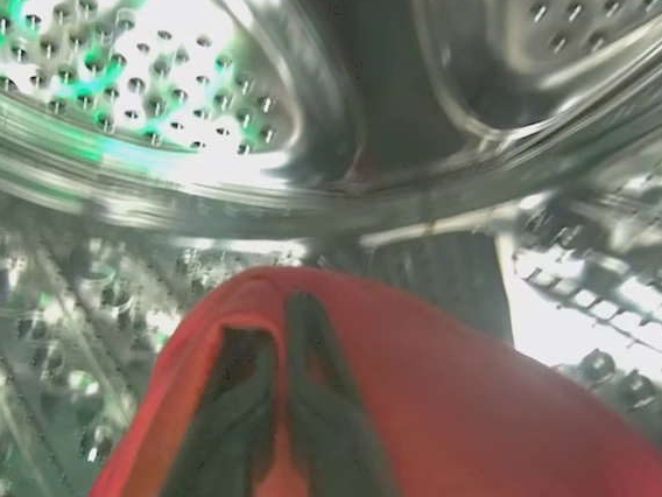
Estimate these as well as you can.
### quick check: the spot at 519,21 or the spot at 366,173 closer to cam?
the spot at 519,21

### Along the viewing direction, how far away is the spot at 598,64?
0.299 m

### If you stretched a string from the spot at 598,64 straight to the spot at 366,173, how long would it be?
0.130 m

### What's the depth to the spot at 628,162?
0.294 m

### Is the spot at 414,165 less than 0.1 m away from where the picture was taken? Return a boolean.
false

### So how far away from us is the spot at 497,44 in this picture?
0.293 m

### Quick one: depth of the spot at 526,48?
0.296 m

